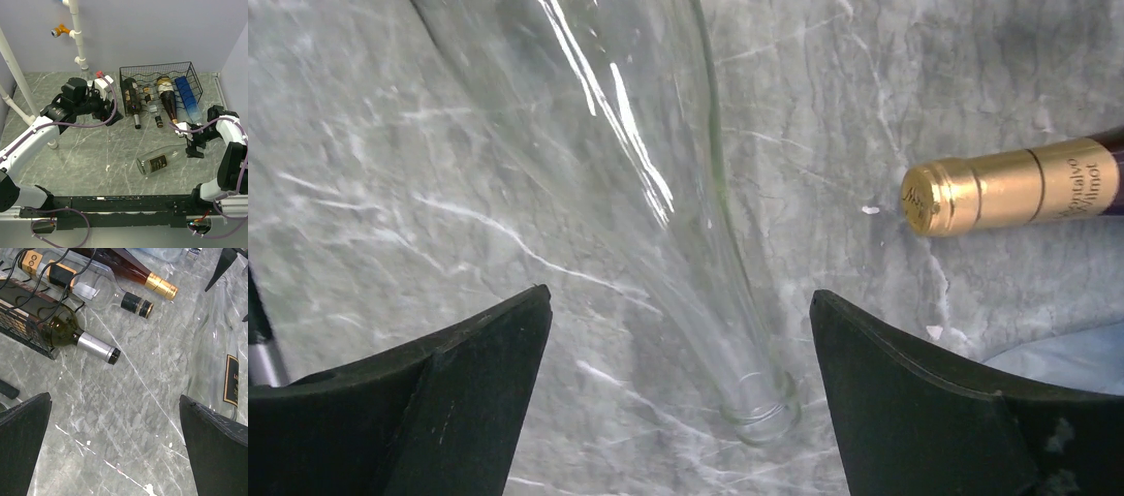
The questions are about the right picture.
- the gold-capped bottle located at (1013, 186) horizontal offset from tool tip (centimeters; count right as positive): +11.7
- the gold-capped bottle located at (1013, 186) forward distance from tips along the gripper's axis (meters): 0.035
